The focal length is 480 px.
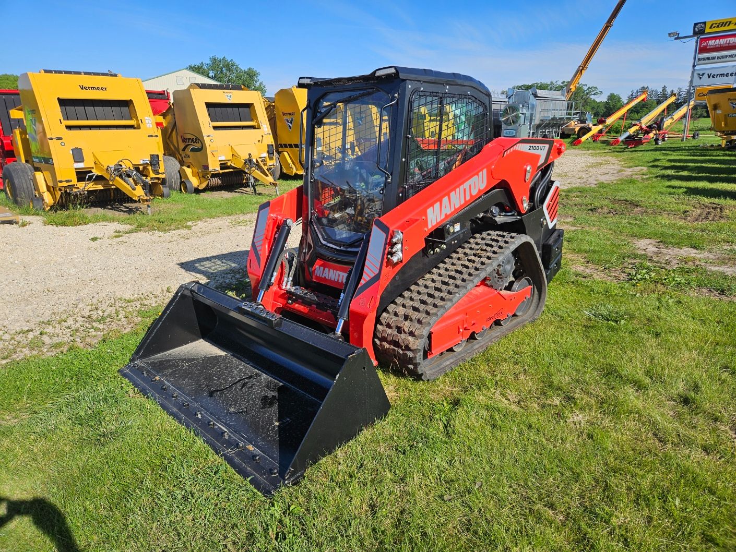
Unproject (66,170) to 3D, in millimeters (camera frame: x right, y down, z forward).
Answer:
(-5651, -1972, 9055)

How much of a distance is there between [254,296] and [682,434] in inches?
127

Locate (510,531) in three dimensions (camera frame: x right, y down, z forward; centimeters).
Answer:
(67, 120, 227)

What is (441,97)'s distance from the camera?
12.0 ft

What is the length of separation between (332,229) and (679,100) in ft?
131

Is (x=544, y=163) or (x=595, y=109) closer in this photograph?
(x=544, y=163)

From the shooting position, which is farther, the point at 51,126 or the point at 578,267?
the point at 51,126

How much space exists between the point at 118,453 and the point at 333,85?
3.00m

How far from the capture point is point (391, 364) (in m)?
3.50

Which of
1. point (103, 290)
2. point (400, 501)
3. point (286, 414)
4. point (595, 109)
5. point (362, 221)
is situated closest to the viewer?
point (400, 501)

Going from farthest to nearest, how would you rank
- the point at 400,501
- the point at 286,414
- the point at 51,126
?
the point at 51,126 → the point at 286,414 → the point at 400,501

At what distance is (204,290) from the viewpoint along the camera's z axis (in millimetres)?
3814

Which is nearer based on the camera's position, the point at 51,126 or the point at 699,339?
the point at 699,339

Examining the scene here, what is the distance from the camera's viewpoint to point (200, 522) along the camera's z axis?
2.38 m

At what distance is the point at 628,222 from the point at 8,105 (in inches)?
546

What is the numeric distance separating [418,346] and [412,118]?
162cm

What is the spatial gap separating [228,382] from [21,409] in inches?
55.8

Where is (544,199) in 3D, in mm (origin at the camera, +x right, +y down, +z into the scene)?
(1779, -775, 4863)

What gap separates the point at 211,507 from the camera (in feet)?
8.07

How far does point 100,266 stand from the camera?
651 centimetres

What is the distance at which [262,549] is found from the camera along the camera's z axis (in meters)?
2.25

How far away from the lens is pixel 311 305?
3877 millimetres

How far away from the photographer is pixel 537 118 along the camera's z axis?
19641 mm
